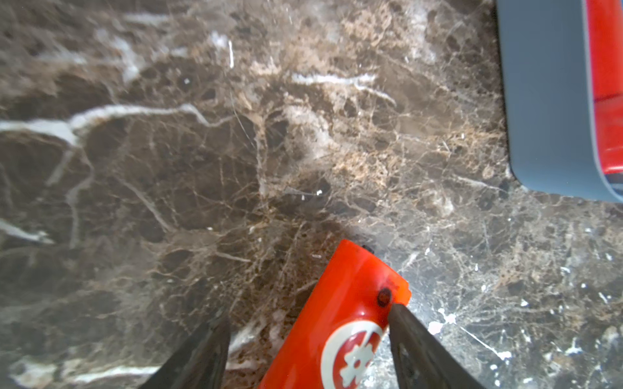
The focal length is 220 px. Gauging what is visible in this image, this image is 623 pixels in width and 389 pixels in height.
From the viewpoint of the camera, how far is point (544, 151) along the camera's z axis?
0.386ft

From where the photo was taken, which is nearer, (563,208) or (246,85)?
(246,85)

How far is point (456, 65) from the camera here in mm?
134

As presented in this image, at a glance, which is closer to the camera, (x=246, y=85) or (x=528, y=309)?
(x=246, y=85)

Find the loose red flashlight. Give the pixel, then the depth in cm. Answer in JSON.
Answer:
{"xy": [340, 303], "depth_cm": 8.9}

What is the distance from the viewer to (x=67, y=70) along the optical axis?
9.9cm

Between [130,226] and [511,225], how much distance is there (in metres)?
0.220

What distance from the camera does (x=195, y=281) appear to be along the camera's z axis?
0.109 meters

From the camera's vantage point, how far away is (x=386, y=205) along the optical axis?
0.414 ft

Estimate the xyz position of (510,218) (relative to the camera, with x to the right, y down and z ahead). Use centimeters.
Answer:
(13.1, 1.4, 14.2)

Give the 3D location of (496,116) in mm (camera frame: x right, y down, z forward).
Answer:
(120, -47, 139)

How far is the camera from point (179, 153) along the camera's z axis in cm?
10.7

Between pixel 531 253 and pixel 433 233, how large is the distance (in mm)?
75

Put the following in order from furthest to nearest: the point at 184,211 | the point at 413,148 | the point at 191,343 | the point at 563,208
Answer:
the point at 563,208 → the point at 413,148 → the point at 184,211 → the point at 191,343

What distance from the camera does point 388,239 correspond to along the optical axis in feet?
0.415

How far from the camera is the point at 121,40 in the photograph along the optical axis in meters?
0.102

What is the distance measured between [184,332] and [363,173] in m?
0.120

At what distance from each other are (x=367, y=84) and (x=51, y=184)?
16.1 cm
